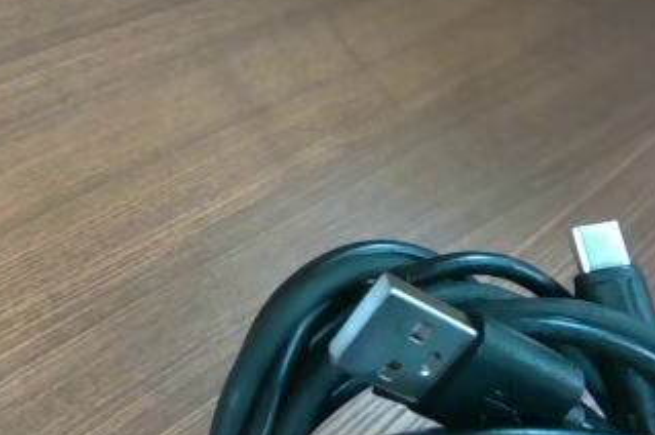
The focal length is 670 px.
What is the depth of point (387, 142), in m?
0.454
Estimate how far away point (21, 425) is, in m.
0.310
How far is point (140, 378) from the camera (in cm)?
33.5
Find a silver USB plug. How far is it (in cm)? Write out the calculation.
Position in the image: (407, 335)
Edges: (372, 383), (433, 298)
Apparent size = sqrt((433 - 372)**2 + (383 - 298)**2) = 105 px
True size ~ 1.4 cm
Distance = focal length * true size / apparent size = 670 * 1.4 / 105 = 8.9 cm
